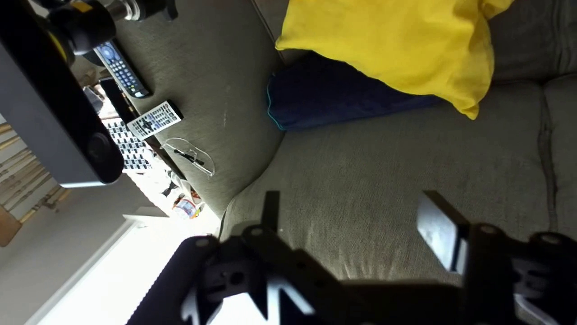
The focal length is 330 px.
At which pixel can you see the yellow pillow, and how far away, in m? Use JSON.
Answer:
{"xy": [396, 44], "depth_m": 0.507}

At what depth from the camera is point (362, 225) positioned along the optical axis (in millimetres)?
623

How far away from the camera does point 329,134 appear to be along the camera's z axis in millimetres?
736

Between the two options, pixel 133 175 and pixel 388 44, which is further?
pixel 133 175

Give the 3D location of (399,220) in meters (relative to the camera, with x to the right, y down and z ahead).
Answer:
(0.193, 0.099, 0.588)

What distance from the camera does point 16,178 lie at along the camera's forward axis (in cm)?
160.8

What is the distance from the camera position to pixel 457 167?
582 mm

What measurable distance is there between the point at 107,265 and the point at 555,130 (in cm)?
171.4

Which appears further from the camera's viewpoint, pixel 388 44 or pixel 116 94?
pixel 116 94

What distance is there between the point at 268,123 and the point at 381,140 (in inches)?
11.63

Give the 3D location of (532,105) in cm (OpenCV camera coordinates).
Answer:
(44.5, -11.0, 61.2)

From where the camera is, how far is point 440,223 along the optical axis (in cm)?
14.1

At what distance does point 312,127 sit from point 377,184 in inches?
8.89

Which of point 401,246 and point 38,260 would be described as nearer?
point 401,246

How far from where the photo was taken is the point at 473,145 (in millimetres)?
590

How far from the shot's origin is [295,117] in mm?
759

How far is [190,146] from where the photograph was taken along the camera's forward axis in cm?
79.5

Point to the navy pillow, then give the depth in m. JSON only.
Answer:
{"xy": [333, 97], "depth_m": 0.689}

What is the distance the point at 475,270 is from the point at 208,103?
717 mm
